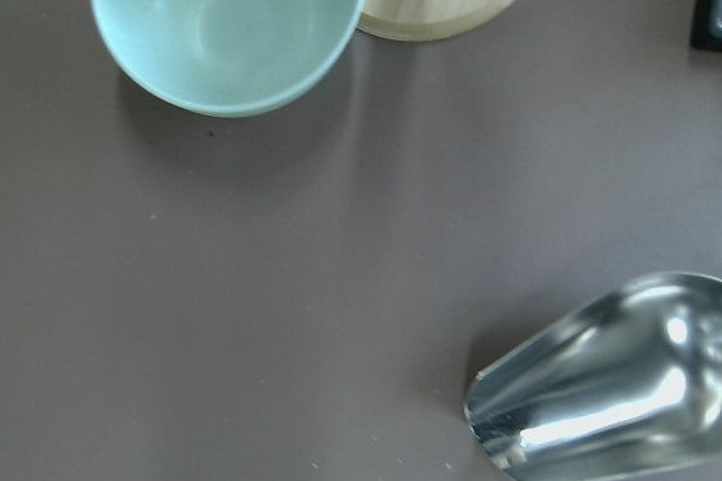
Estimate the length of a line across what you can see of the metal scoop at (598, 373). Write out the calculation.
Physical span ≈ 9.2 cm
Edges: (586, 307), (617, 479)
Apparent span = √((617 − 586)² + (479 − 307)²) = 175 px
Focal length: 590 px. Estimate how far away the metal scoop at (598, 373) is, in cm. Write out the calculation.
Distance from the camera = focal length × physical span ÷ apparent span = 590 × 9.2 ÷ 175 = 31.0 cm
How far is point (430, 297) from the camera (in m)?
0.331
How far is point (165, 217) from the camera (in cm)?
34.0
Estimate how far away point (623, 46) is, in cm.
32.6
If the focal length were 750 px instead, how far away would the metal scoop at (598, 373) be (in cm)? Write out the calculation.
Distance from the camera = focal length × physical span ÷ apparent span = 750 × 9.2 ÷ 175 = 39.4 cm
